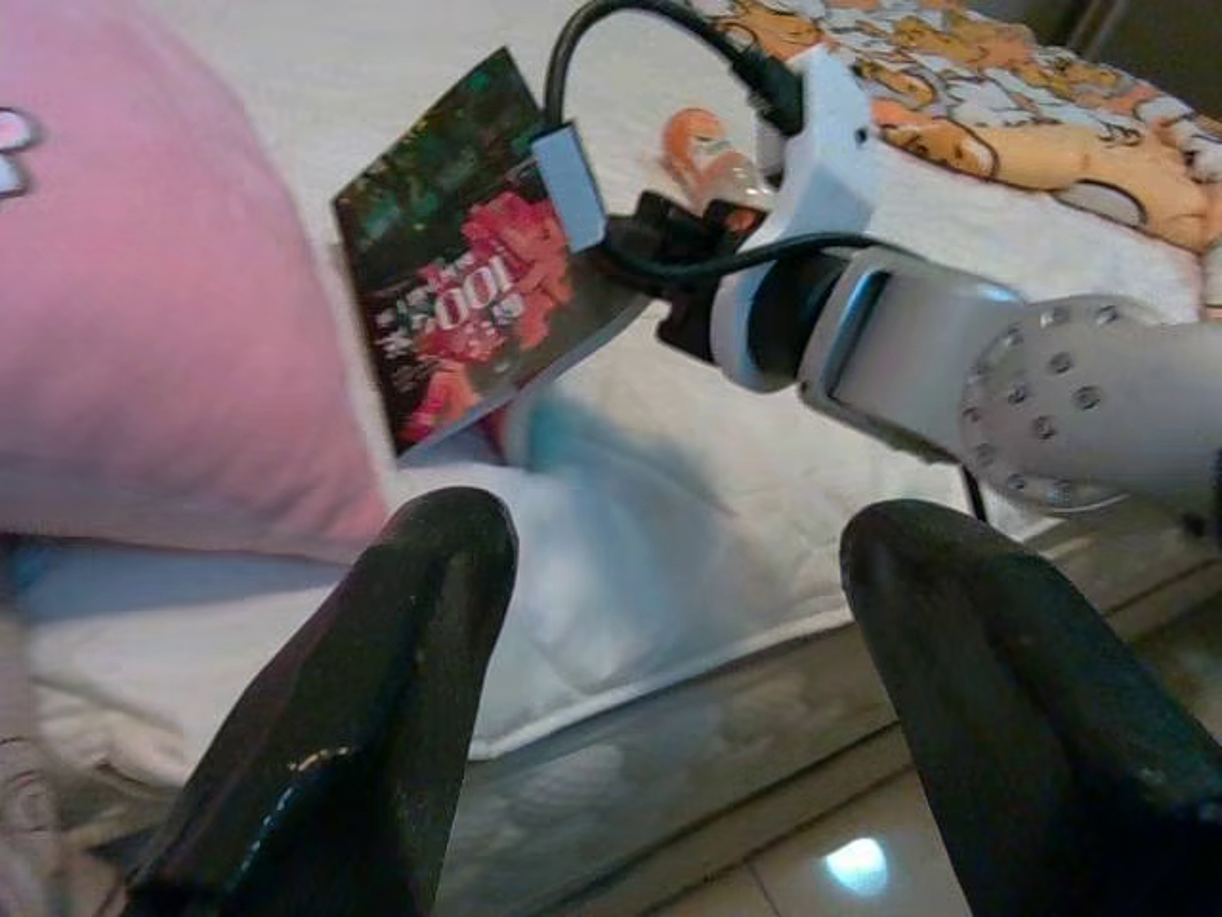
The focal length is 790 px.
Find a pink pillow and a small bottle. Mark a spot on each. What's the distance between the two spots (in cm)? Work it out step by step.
Pink pillow: at (176, 411), depth ≈ 24.4 cm
Small bottle: at (701, 157), depth ≈ 68.2 cm
Difference across the image ≈ 32.5 cm
Depth difference = 68.2 − 24.4 = 43.8 cm
Distance = √(difference across the image² + depth difference²) = √(32.5² + 43.8²) = 54.5 cm
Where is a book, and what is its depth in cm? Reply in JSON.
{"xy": [478, 304], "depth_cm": 35.9}
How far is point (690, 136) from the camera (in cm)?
69.4
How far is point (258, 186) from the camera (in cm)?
33.6
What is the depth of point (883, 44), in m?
1.112
